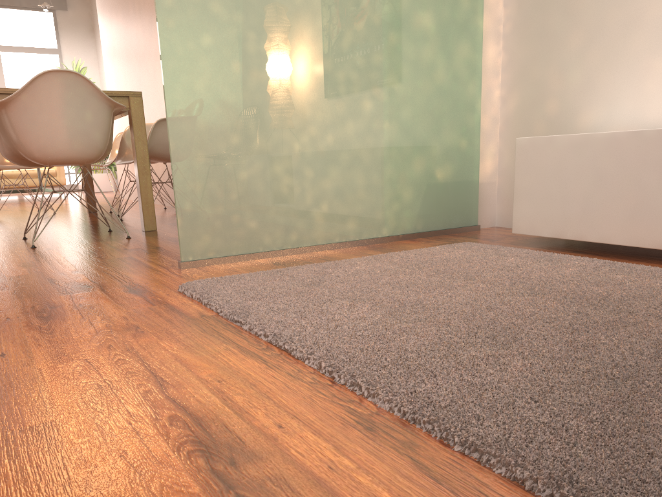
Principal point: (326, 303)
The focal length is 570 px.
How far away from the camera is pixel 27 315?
157 centimetres

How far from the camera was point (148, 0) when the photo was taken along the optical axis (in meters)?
5.18

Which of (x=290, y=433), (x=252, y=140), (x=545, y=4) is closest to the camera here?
(x=290, y=433)

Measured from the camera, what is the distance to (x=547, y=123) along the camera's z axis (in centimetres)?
272

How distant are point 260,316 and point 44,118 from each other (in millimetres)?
2157

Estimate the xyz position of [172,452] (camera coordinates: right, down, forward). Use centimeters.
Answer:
(-21, 20, 79)

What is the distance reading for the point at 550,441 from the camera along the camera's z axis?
2.41 feet

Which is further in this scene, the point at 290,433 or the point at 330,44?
the point at 330,44

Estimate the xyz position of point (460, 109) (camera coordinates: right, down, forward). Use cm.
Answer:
(65, -94, 275)

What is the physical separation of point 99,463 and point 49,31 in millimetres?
11536

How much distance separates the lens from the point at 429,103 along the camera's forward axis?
8.69 feet

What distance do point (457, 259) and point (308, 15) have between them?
114 centimetres

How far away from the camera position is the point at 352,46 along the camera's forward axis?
2.38 meters

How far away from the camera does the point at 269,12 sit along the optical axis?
7.12 feet

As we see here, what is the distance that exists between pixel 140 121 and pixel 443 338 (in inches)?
111

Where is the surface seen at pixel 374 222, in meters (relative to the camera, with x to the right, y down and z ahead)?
(0.22, -0.37, 2.61)

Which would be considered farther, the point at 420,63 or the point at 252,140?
the point at 420,63

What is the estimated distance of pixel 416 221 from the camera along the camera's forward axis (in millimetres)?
2741

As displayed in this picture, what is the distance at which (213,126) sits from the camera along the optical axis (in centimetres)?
214

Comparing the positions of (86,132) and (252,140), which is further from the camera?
(86,132)

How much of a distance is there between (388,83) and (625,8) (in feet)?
3.26

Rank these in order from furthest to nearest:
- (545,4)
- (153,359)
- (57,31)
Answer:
(57,31), (545,4), (153,359)

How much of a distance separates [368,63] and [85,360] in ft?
6.00
